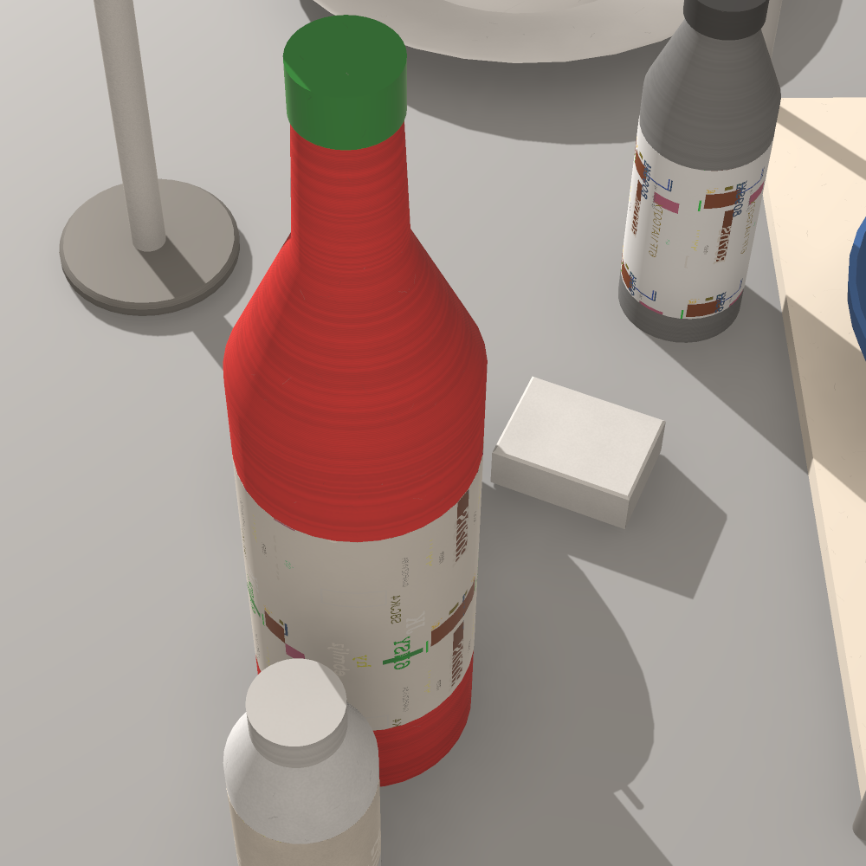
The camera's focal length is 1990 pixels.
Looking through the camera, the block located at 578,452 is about 76.0 centimetres away.
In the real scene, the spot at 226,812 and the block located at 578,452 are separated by 19.1 centimetres, point to point.
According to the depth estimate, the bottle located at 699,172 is 74.5 centimetres from the camera.
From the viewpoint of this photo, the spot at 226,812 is 68.8 centimetres away.
